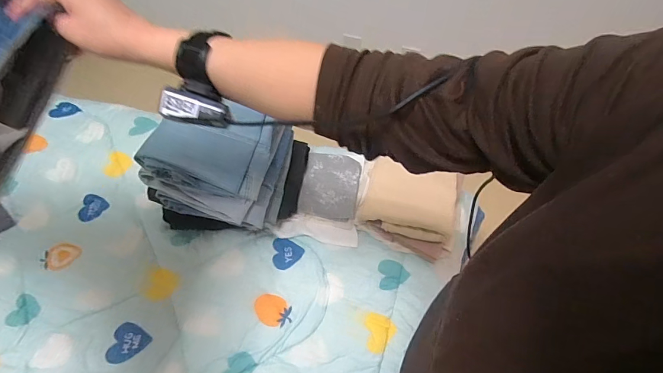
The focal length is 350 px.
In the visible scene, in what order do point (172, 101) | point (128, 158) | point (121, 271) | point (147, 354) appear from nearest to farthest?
point (172, 101)
point (147, 354)
point (121, 271)
point (128, 158)

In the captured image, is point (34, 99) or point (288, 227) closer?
point (288, 227)

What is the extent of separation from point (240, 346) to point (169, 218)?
393mm

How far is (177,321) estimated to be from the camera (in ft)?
2.77

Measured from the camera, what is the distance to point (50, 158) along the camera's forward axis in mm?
1031

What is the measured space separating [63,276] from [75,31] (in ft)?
2.55

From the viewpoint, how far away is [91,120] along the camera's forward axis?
113.8cm

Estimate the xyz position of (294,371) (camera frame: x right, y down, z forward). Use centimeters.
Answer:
(-8.3, 41.3, 78.8)

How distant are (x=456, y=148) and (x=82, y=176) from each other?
43.16 inches

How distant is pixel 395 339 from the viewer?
2.632 ft

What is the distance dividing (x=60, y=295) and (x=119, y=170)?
1.157 ft

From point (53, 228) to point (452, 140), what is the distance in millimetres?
1086

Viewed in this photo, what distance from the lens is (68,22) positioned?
35.3 cm

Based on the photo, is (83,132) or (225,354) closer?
(225,354)

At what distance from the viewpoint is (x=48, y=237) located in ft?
3.07

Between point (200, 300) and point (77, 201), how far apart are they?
0.47 m

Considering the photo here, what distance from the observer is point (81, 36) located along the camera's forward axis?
1.173 ft

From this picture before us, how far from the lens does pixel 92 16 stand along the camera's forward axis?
35.6 centimetres

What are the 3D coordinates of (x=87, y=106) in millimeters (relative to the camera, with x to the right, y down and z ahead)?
(-806, -263, 1168)

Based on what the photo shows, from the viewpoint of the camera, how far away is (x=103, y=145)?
1.09 meters

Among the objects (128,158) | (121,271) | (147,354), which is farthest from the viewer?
(128,158)

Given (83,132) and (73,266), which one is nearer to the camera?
(73,266)

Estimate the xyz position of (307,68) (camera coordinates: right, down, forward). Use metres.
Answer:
(-0.022, -0.108, 0.325)
